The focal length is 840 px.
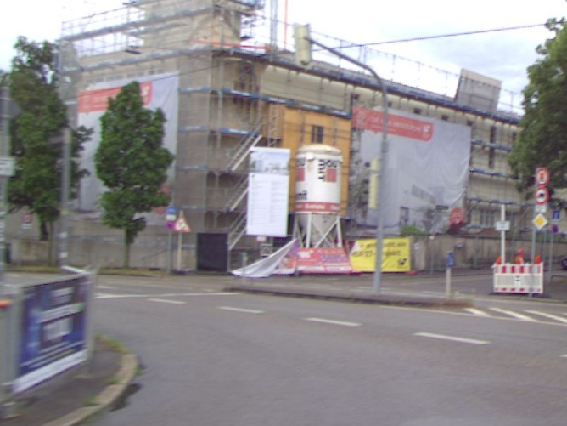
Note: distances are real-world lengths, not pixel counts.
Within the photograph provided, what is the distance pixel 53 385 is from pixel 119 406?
0.88m

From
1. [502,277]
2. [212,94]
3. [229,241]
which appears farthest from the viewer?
[212,94]

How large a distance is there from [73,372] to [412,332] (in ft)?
18.7

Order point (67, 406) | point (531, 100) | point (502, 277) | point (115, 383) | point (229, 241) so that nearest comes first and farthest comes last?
point (67, 406) → point (115, 383) → point (502, 277) → point (531, 100) → point (229, 241)

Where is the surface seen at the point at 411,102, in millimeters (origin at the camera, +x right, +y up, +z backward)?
(8727, 7142, -56846)

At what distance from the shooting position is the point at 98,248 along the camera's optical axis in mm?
52058

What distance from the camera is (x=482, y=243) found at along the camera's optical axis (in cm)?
5117

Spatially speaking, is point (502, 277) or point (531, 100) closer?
point (502, 277)

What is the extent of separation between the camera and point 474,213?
62.3 m

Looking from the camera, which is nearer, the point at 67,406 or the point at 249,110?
the point at 67,406

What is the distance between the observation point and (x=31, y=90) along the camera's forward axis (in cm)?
5880

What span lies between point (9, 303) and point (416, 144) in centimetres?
5017

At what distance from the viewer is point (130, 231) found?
43923 mm

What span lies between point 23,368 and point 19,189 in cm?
5158

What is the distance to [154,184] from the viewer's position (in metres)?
43.0

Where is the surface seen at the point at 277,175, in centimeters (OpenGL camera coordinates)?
(-22, 179, -4328)

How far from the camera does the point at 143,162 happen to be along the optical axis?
42.5 metres

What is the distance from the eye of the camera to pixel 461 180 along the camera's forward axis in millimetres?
59168

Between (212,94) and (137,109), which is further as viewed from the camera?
(212,94)

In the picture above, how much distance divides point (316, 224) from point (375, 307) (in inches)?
1026

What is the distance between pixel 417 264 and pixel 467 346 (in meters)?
35.7

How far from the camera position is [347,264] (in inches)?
1698

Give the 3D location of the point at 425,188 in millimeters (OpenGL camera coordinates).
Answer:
(9697, 1637, -56547)
